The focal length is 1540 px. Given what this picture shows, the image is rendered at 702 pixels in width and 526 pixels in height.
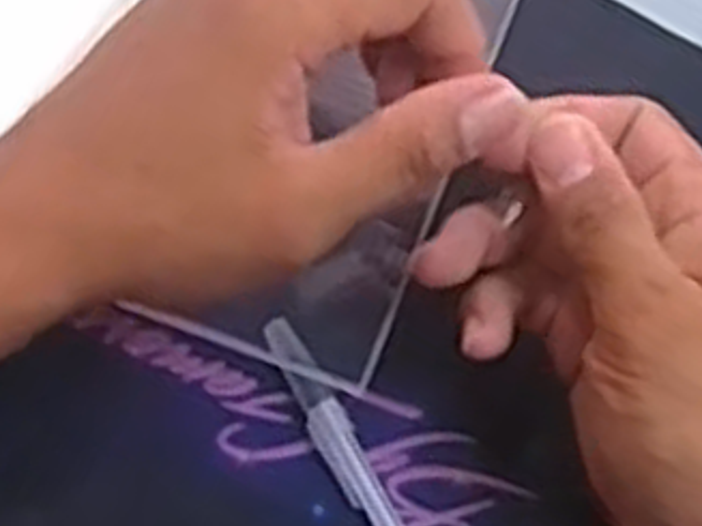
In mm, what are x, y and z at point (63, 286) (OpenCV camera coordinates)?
(-72, 6, 388)

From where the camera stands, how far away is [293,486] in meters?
0.45

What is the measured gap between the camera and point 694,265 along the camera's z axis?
0.41 m

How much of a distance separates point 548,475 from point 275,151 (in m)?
0.14

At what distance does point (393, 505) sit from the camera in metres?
0.45

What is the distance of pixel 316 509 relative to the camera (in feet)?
1.47

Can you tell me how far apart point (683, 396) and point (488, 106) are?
0.09m

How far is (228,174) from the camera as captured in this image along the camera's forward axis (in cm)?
38.3

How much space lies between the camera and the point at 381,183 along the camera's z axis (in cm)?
38.7

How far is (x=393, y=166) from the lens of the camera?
38.6 centimetres

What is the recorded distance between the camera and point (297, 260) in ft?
1.28

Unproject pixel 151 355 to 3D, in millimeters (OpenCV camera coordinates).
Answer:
(-60, 28, 461)

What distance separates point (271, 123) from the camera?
0.39 meters

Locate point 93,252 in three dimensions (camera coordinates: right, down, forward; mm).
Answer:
(-64, -3, 384)
